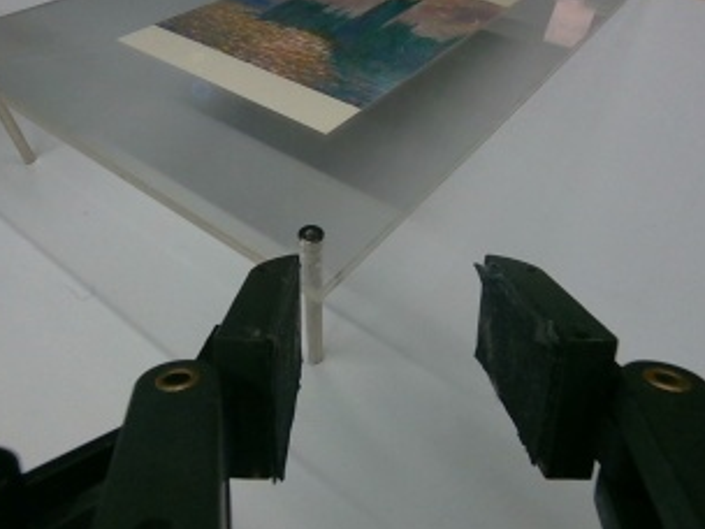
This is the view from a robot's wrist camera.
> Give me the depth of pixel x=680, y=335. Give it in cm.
19.5 centimetres.
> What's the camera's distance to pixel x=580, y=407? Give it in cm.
Somewhere near 7.2 centimetres.
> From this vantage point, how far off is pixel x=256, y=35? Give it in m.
That's 0.245 metres.
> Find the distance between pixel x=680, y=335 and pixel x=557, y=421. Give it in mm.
It's about 156 millimetres.
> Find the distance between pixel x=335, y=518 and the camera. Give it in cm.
I'd estimate 16.9 centimetres.
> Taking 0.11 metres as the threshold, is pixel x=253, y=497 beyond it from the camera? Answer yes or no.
yes
